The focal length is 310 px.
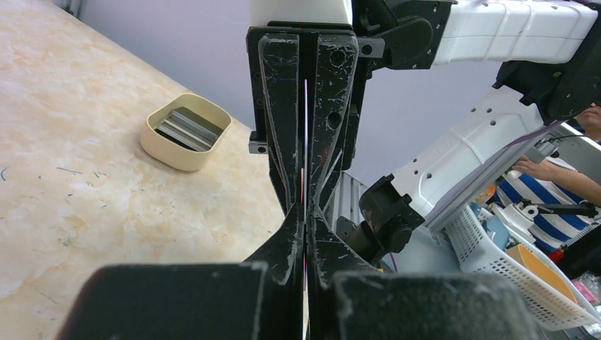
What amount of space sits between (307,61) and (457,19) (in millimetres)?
177

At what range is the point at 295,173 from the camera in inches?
6.83

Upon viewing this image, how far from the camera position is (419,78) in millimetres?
682

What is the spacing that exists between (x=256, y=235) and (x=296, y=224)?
1.132 feet

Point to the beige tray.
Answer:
[159,145]

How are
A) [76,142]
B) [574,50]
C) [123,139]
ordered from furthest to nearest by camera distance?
[123,139] > [76,142] > [574,50]

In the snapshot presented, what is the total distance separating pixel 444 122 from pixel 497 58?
0.423 metres

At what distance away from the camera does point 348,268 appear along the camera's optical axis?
0.074 m

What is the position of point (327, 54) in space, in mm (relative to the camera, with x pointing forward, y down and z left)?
(161, -61, -11)

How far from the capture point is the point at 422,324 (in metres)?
0.029

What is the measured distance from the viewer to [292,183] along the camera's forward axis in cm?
17.4

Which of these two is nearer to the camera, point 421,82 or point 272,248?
point 272,248

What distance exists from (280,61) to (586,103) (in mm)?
397

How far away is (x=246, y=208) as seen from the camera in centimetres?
47.6

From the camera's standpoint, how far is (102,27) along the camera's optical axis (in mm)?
721

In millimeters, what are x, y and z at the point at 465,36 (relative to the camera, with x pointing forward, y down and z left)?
(281, -124, -148)

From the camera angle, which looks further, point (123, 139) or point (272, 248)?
point (123, 139)

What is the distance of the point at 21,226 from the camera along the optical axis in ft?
0.907

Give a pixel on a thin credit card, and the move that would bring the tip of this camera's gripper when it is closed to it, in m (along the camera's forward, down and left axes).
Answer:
(306,127), offset (0.027, -0.044, -0.001)
